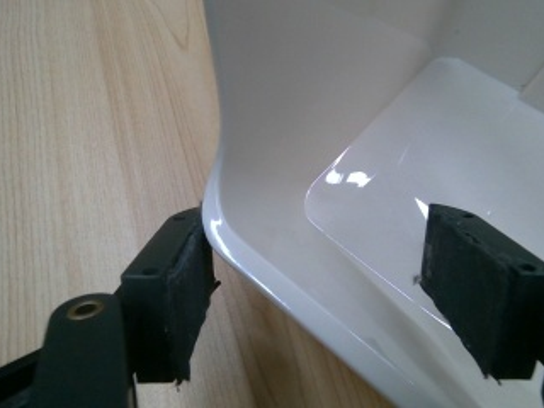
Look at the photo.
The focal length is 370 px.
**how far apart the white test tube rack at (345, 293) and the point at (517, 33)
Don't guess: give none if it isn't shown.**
none

**Is the point at (345, 391) nearer the camera than the tray floor at (473, 162), or is it the reverse? Don't guess: give none if it isn't shown.**
the point at (345, 391)

